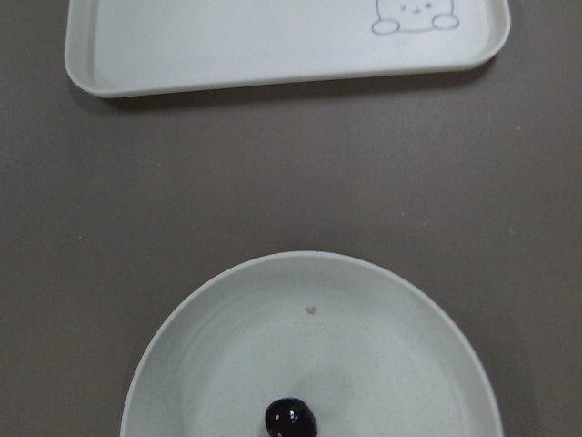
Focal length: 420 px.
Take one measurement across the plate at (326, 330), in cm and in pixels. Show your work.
Real size ≈ 17.6 cm
Edge pixels: (149, 344), (468, 344)
Apparent size = 468 − 149 = 319 px
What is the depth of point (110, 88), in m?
0.303
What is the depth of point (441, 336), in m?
0.234
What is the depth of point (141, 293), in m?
0.276
